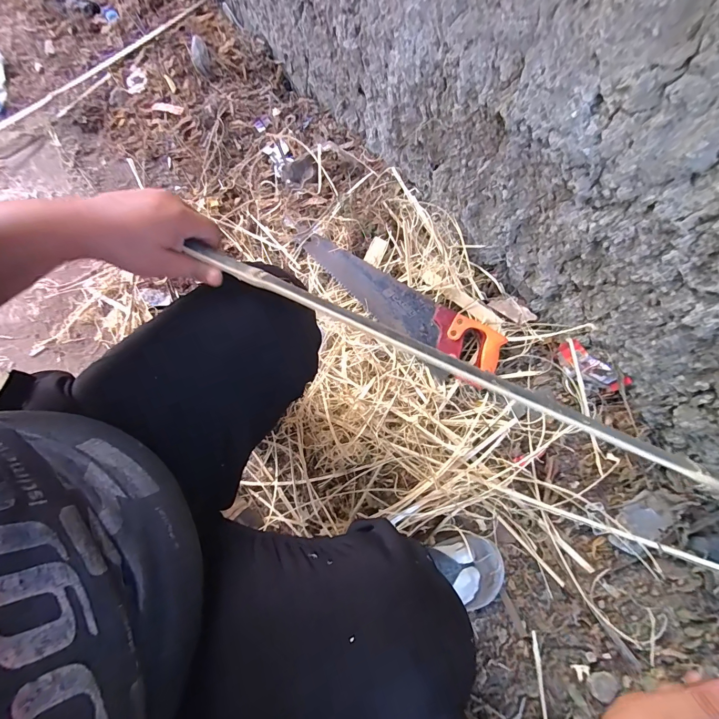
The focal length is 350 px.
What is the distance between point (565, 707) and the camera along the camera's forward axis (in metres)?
0.579

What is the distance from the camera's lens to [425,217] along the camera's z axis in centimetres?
75.2

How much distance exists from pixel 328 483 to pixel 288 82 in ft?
3.717

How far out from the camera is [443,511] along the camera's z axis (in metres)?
0.661

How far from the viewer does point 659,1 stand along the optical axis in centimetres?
32.8

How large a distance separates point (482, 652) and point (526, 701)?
9.6cm

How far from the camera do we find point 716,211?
39.1 centimetres

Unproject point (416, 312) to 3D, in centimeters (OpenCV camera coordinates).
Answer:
(11.6, -9.7, 72.5)

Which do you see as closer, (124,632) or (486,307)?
(124,632)

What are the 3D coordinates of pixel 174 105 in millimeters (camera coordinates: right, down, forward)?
(-532, -730, 1011)

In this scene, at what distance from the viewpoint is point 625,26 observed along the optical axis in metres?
0.361

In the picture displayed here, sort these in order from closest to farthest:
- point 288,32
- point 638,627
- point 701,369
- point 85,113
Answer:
1. point 701,369
2. point 638,627
3. point 288,32
4. point 85,113

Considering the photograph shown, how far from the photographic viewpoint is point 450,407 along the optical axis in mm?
715

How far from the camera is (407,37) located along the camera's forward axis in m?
0.592

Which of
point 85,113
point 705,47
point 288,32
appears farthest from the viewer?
point 85,113

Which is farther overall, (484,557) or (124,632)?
(484,557)

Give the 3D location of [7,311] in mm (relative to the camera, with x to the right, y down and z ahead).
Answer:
(-860, -116, 859)

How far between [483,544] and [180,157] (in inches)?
46.92

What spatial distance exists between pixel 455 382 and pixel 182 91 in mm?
1116

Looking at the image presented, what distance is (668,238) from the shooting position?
44.3 centimetres

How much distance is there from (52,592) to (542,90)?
2.251 feet

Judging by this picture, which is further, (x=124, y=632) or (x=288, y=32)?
(x=288, y=32)

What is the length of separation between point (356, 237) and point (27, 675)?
2.410 feet
